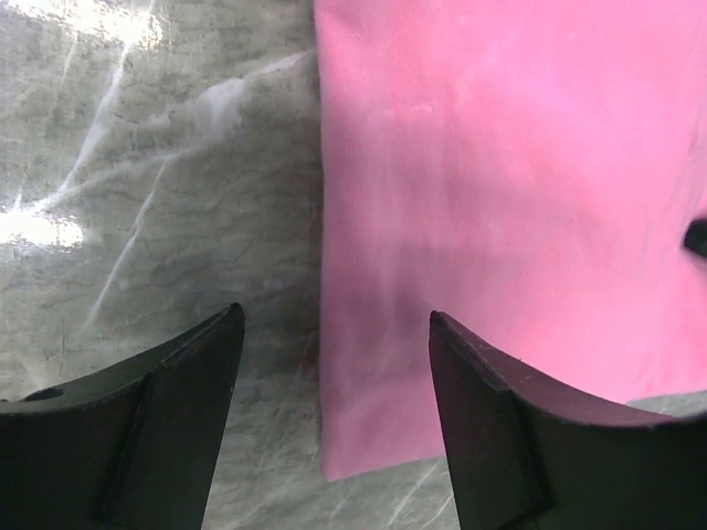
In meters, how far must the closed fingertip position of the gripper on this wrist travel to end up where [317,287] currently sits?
0.017

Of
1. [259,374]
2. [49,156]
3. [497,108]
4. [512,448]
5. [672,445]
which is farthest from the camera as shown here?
[259,374]

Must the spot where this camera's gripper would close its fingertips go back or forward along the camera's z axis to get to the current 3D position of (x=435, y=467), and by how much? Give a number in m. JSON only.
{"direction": "forward", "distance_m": 0.072}

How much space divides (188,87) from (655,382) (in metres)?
0.245

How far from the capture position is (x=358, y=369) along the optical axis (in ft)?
0.503

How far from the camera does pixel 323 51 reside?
0.404ft

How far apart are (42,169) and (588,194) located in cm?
17.8

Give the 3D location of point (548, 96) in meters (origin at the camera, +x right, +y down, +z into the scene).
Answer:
(0.065, -0.057, 0.142)

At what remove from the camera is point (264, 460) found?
17.9 cm

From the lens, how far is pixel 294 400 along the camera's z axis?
0.174m

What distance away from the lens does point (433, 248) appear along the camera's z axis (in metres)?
0.146

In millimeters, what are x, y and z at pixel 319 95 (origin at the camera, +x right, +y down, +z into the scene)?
(-10, -55, 139)

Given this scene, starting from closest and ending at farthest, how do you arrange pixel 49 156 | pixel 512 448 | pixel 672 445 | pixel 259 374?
pixel 672 445 < pixel 512 448 < pixel 49 156 < pixel 259 374

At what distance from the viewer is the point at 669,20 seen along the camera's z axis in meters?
0.149

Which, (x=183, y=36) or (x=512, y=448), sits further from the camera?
(x=183, y=36)

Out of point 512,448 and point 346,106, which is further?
point 346,106

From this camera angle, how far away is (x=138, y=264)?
13.5 centimetres

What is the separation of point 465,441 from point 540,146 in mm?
102

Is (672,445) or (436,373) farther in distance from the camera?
(436,373)

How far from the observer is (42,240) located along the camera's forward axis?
123 millimetres

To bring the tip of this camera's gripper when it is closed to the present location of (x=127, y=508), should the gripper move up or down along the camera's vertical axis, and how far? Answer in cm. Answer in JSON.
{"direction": "down", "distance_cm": 2.5}

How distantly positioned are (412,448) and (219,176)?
128mm

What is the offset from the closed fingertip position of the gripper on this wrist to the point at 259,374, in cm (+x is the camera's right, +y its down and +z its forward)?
(-2.9, 2.3, 1.5)

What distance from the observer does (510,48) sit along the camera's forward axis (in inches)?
5.22

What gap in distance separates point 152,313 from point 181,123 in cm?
6.1

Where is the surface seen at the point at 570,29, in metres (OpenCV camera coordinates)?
(0.071, -0.077, 0.138)

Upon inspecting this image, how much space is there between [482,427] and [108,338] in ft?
0.385
